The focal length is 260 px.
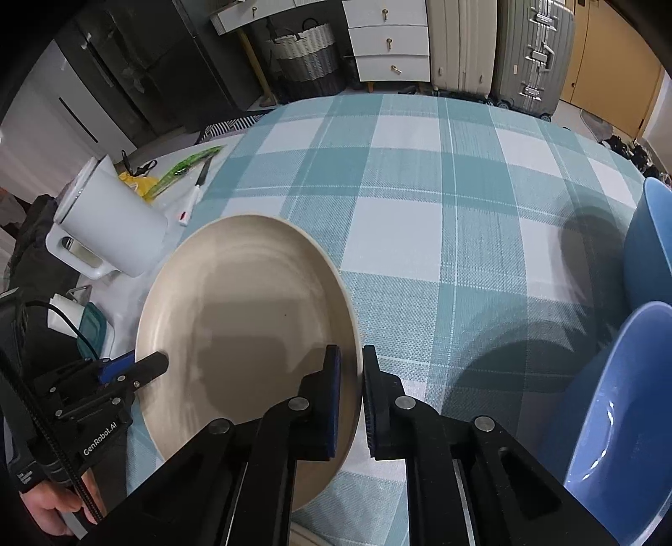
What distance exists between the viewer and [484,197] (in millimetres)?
202

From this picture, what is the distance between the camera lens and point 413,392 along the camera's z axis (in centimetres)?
15.9

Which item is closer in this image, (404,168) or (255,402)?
(255,402)

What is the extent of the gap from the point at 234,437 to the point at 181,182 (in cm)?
59.2

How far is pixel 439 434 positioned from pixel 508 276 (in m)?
0.158

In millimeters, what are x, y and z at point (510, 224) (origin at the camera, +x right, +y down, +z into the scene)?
(142, -59, 189)

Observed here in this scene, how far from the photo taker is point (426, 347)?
0.169 meters

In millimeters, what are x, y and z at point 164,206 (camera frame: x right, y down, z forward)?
(-403, -187, 437)

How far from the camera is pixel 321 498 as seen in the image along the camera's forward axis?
14.0 cm

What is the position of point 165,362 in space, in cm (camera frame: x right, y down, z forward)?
(-14.9, 5.8, 16.7)

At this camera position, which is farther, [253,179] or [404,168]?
[253,179]

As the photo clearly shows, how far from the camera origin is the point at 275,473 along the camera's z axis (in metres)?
0.049

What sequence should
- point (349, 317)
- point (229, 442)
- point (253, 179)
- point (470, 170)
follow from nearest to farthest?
point (229, 442) < point (349, 317) < point (470, 170) < point (253, 179)

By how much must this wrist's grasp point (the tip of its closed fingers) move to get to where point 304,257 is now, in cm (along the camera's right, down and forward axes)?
(-2.7, -5.7, 2.6)

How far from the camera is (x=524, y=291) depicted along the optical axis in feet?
0.547

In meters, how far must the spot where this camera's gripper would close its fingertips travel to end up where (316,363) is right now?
0.021

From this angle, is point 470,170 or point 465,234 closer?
point 465,234

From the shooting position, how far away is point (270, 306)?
16.1 cm

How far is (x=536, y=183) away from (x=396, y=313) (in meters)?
0.209

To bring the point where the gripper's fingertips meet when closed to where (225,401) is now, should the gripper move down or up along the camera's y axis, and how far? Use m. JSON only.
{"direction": "down", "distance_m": 0.041}

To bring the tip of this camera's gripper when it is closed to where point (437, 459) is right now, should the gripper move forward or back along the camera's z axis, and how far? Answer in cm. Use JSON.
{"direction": "back", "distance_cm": 7.6}

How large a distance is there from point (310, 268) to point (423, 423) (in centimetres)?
11.1

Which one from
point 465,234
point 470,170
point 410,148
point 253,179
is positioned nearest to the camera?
point 465,234

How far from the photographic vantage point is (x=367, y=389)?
9.1 centimetres

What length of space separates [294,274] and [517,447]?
146 mm

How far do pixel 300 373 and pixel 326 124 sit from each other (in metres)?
0.296

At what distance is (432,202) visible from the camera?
209 millimetres
